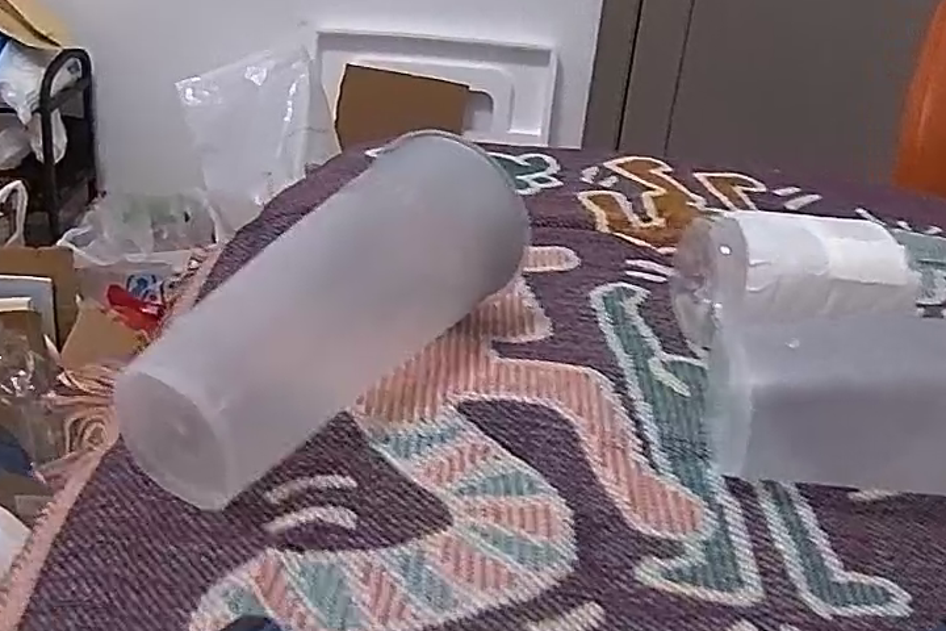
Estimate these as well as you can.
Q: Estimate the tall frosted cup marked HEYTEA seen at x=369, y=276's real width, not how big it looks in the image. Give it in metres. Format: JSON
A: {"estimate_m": 0.066}
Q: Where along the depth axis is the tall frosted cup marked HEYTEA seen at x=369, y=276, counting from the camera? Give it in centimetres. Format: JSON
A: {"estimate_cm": 36.0}
